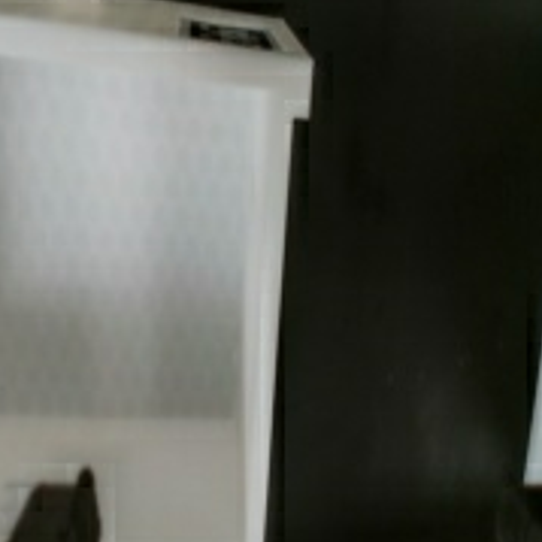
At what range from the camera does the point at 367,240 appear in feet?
0.55

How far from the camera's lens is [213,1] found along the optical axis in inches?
5.68

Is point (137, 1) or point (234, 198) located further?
point (234, 198)

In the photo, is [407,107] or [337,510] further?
[337,510]

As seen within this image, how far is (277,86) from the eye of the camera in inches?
4.17

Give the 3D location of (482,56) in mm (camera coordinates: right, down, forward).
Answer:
(70, -40, 159)

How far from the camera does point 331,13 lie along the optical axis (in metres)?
0.15

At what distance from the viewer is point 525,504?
0.262 ft

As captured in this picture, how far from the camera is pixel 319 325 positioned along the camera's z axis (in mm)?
173

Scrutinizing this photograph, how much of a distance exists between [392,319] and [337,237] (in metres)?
0.03

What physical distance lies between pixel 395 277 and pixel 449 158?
0.03 meters

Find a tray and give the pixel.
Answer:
[104, 264]

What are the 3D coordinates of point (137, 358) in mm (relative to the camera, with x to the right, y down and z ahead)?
(-46, 17, 166)

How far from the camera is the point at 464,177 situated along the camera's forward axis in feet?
0.55

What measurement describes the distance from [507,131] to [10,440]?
17.8 centimetres

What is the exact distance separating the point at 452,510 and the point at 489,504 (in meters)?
0.02

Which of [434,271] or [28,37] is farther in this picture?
[434,271]

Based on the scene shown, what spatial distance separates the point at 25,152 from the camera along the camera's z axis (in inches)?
5.72
